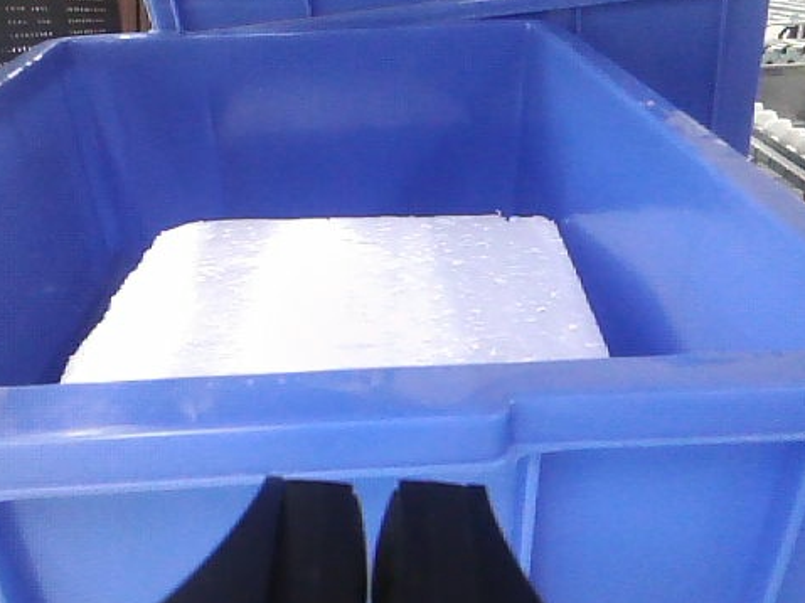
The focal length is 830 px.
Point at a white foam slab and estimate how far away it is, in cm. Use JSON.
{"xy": [226, 298], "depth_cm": 43.1}
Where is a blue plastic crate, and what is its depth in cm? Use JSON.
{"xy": [676, 480], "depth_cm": 21.1}
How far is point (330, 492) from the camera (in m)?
0.112
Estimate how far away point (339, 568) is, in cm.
9.9
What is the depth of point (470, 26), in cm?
58.4
